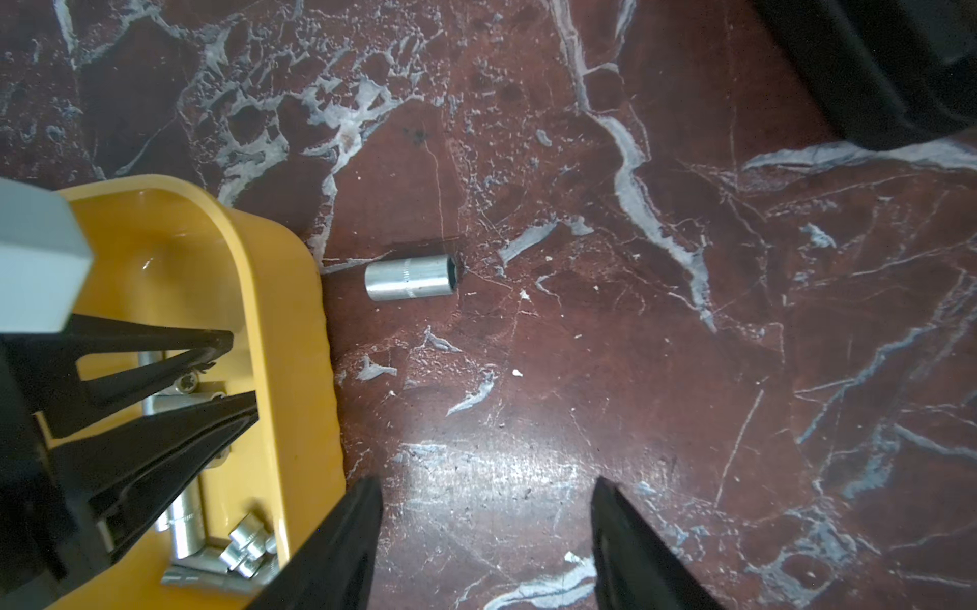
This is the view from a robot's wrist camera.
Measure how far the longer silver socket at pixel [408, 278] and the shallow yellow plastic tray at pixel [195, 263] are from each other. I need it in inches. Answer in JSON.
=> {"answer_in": 6.0}
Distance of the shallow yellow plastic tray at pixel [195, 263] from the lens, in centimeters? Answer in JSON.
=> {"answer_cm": 22.1}
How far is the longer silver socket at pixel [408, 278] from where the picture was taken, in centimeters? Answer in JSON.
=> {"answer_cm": 17.8}
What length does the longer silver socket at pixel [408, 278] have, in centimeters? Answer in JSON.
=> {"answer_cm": 4.9}
